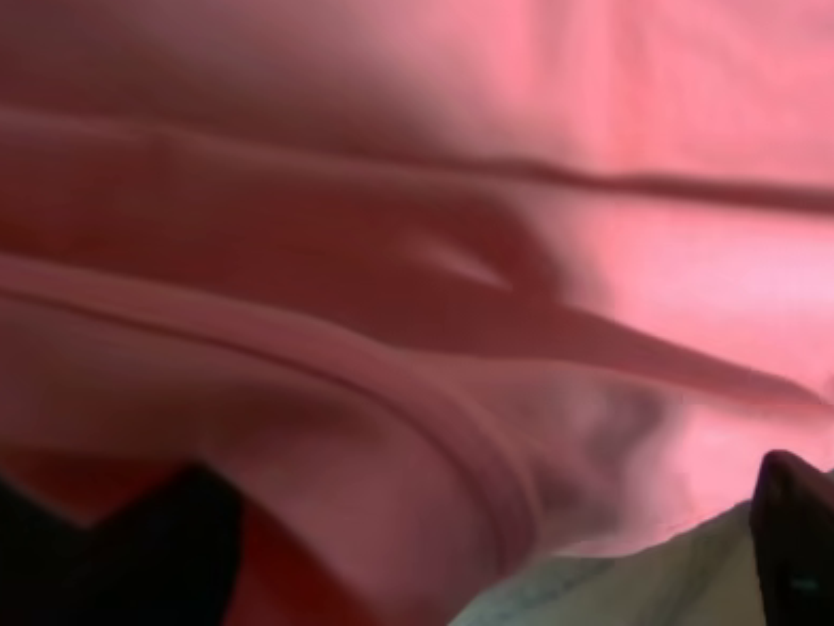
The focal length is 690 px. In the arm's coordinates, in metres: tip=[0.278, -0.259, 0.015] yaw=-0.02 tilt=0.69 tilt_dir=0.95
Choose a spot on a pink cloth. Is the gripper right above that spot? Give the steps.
Pink cloth: at (462, 190)
Spot straight below the gripper: (424, 459)
Offset right in the image ≈ 0.007 m
Offset up in the image ≈ 0.046 m
Image right, in the arm's axes = (cos(yaw), sin(yaw)) = (cos(-0.02), sin(-0.02)) = (1.000, -0.020)
Image up, in the arm's axes = (-sin(yaw), cos(yaw)) = (0.020, 1.000)
Move = offset right × image right + offset up × image up = 0.007 × (1.000, -0.020) + 0.046 × (0.020, 1.000) = (0.008, 0.046) m
Goal = tip + move = (0.278, -0.259) + (0.008, 0.046) = (0.286, -0.213) m
Distance to move = √(0.008² + 0.046²) = 0.047 m
Lined up (within 0.02 m)? 0.047 ≥ 0.02, so no
